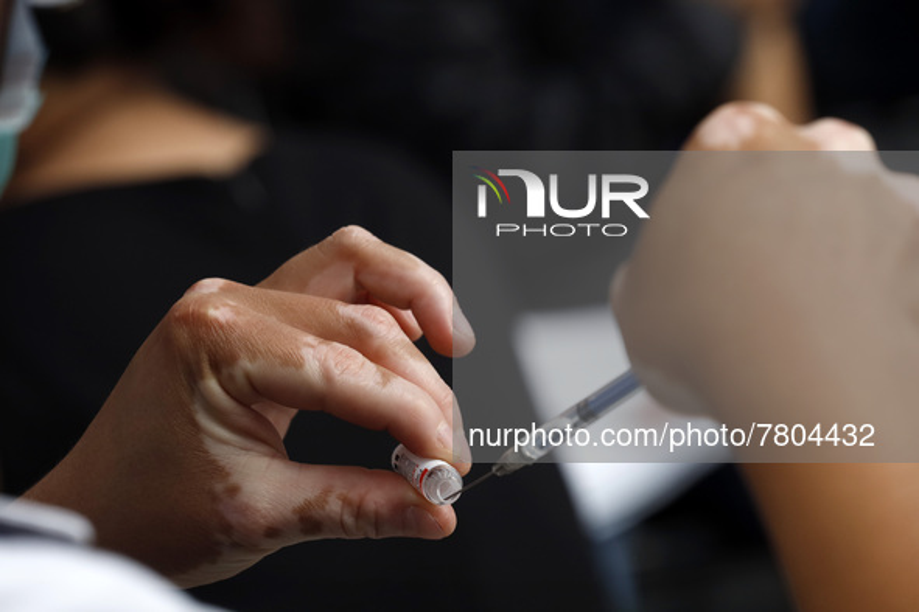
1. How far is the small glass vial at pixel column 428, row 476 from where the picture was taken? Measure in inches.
15.3 inches
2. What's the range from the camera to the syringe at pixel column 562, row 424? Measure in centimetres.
43.2 centimetres
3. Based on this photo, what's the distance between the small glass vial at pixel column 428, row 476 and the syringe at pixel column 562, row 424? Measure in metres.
0.062 metres
